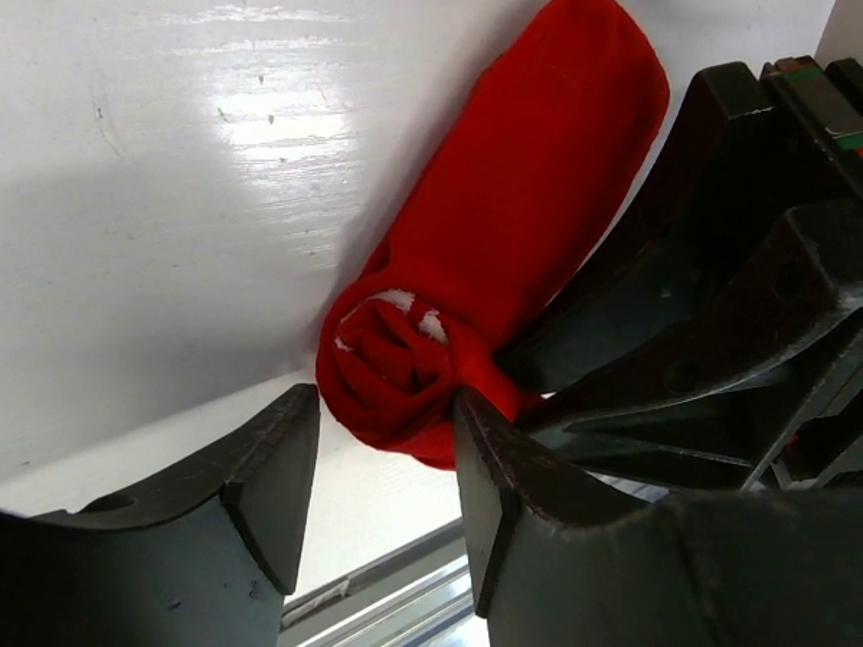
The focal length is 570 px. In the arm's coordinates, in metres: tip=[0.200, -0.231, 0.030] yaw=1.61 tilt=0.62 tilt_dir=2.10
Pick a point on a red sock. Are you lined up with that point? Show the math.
Red sock: pixel (525, 183)
Going straight down, the gripper lands at: (383, 393)
Offset right in the image ≈ 0.050 m
Offset up in the image ≈ 0.044 m
Image right, in the arm's axes = (cos(yaw), sin(yaw)) = (cos(1.61), sin(1.61)) = (-0.039, 0.999)
Image up, in the arm's axes = (-sin(yaw), cos(yaw)) = (-0.999, -0.039)
Move = offset right × image right + offset up × image up = 0.050 × (-0.039, 0.999) + 0.044 × (-0.999, -0.039) = (-0.046, 0.048) m
Goal = tip + move = (0.200, -0.231) + (-0.046, 0.048) = (0.154, -0.183) m
Length of the move = √((-0.046)² + 0.048²) = 0.066 m
Lined up (within 0.02 m)? 0.066 ≥ 0.02, so no
